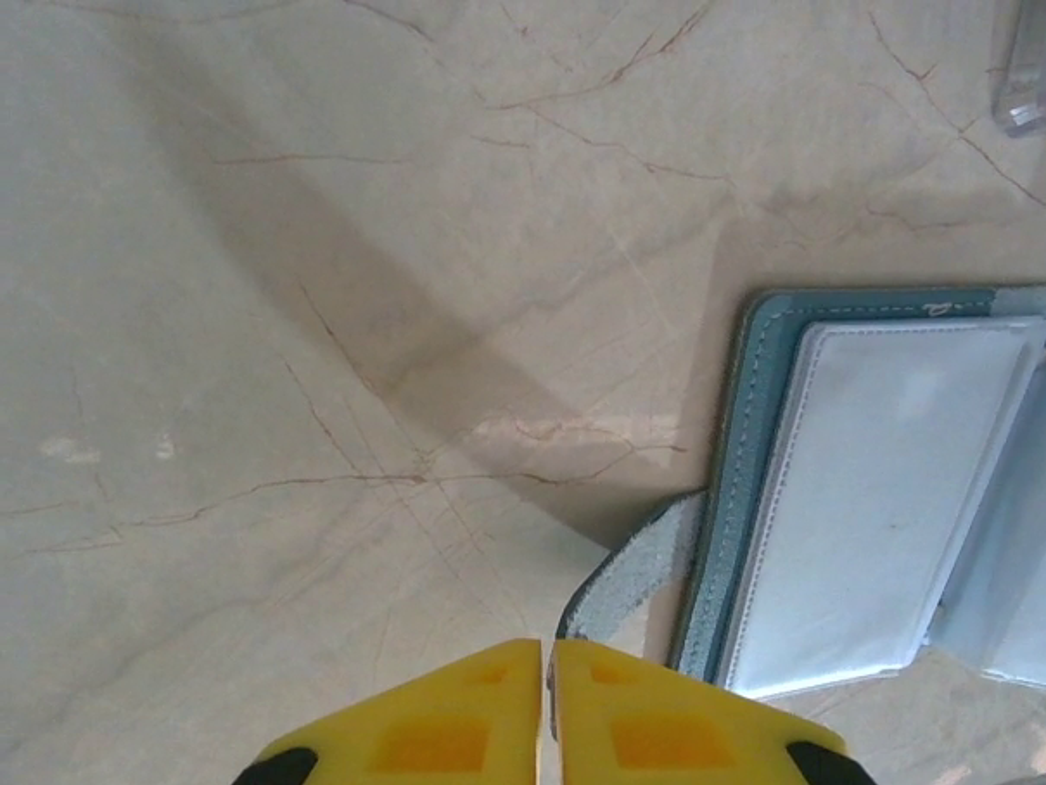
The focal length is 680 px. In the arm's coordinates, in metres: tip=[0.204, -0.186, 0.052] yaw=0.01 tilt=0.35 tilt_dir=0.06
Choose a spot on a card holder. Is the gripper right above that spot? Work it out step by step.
Card holder: at (899, 493)
Where the gripper would land: (476, 528)
Error right in the picture: about 0.088 m
Error up in the picture: about -0.005 m, after correcting for the viewing angle (in raw pixels, the point is above the landing spot)
Picture right, in the arm's axes = (cos(yaw), sin(yaw)) = (cos(0.01), sin(0.01)) = (1.000, 0.010)
Picture up, in the arm's axes = (-sin(yaw), cos(yaw)) = (-0.010, 1.000)
Move = error right * picture right + error up * picture up = 0.088 * (1.000, 0.010) + (-0.005) * (-0.010, 1.000) = (0.088, -0.004) m
Goal = tip + move = (0.204, -0.186) + (0.088, -0.004) = (0.292, -0.190) m
Distance to move = sqrt(0.088^2 + (-0.004)^2) = 0.088 m
Lined up (within 0.02 m)? 0.088 >= 0.02, so no
